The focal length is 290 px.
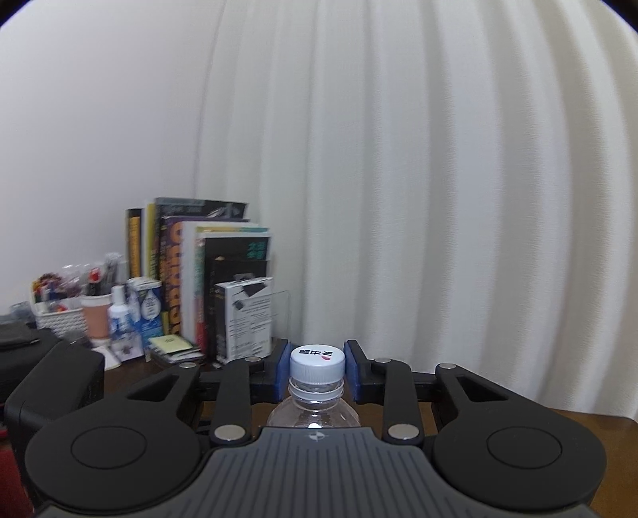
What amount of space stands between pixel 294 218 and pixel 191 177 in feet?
1.305

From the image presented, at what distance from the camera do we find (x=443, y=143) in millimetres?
436

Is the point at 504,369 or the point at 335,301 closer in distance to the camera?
the point at 504,369

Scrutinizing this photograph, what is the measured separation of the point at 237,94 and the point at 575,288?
0.837m

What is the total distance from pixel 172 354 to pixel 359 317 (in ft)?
1.095

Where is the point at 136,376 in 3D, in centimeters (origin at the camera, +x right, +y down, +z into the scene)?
(-29.6, 16.5, 39.4)

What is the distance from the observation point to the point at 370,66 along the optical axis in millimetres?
480

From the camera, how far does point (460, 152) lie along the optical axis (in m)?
0.420

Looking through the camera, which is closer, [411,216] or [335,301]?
[411,216]

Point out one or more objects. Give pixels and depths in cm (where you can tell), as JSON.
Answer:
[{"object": "white box", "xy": [249, 315], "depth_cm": 46.9}, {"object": "black case", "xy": [40, 383]}]

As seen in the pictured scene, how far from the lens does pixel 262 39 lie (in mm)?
611

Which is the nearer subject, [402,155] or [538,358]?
[538,358]

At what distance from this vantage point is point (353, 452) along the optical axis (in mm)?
52

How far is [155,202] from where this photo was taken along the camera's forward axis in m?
0.473

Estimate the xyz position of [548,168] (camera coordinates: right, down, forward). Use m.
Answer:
(0.344, -0.159, 0.340)

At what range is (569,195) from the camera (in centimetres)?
32.6

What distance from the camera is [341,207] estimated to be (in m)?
0.543

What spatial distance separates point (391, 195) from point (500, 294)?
0.796ft
